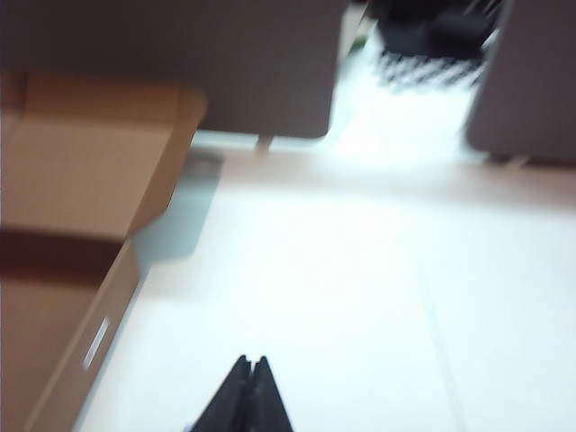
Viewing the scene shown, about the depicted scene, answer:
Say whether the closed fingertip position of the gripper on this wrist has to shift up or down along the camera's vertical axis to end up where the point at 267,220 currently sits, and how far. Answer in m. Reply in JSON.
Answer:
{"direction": "up", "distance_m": 0.030}

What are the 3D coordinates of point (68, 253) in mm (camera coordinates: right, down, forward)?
(-228, 39, 419)

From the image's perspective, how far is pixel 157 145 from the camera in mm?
521

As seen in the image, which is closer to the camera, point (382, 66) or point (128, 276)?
point (128, 276)

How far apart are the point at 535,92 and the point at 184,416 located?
1.982ft

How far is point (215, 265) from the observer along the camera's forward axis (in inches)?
18.58

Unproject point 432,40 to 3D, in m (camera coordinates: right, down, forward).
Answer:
(0.379, -0.475, 1.119)

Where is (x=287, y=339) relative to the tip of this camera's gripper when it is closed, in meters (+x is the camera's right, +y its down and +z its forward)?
(0.003, 0.087, 0.310)

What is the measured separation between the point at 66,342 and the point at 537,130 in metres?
0.677

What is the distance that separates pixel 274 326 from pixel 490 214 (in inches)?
14.35

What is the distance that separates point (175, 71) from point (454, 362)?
0.488 meters

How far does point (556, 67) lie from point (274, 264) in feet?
1.530

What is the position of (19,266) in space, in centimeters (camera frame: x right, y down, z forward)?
(-28.9, 5.5, 43.4)

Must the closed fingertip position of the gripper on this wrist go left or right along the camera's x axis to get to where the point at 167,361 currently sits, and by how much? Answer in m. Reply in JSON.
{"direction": "left", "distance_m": 0.106}

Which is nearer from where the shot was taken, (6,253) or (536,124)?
(6,253)

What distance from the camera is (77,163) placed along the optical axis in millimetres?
487

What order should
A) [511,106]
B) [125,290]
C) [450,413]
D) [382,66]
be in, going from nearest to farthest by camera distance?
[450,413] → [125,290] → [511,106] → [382,66]

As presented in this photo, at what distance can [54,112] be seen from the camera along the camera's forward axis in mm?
535

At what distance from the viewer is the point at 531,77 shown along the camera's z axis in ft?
1.875

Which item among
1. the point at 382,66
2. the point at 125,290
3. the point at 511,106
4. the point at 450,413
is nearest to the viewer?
the point at 450,413

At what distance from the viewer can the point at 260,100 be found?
58.1 cm

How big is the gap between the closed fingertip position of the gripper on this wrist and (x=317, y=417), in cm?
29.0

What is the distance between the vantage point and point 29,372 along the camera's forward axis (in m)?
0.359

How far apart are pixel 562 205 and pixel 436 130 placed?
24.9 cm

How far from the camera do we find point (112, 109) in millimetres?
537

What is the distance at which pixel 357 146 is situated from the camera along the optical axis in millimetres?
704

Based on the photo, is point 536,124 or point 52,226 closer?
point 52,226
